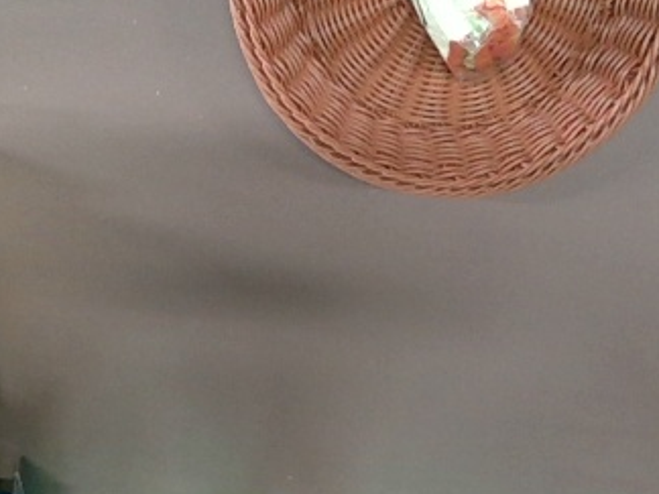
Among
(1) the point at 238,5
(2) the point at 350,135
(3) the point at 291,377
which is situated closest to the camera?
(1) the point at 238,5

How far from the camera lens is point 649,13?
20.00 inches

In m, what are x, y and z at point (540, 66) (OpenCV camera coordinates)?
(0.146, -0.125, 0.555)

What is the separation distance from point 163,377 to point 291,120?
0.272m

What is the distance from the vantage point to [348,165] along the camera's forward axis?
21.59 inches

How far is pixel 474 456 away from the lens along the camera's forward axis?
681 millimetres

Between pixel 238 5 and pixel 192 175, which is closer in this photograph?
pixel 238 5

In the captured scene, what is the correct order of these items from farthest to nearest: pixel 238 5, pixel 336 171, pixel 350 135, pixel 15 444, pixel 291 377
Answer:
pixel 15 444 → pixel 291 377 → pixel 336 171 → pixel 350 135 → pixel 238 5

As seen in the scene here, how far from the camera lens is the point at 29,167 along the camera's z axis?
626 millimetres

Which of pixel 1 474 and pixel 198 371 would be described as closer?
pixel 198 371

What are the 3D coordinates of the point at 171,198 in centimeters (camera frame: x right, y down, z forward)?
(-12.4, -3.8, 62.4)

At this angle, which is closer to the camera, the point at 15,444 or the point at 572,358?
the point at 572,358

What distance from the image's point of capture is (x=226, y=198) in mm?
619

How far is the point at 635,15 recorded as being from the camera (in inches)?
20.39

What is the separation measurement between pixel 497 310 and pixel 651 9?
246 millimetres

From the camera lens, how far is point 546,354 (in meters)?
0.640

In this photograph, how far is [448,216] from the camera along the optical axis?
608 millimetres

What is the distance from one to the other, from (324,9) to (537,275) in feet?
0.847

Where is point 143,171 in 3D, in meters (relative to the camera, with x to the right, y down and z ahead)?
(-0.145, -0.058, 0.618)

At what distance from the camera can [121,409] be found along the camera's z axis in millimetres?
699

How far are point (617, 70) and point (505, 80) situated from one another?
75 millimetres

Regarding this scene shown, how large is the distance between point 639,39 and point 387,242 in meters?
0.228

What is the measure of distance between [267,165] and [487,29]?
0.223 meters
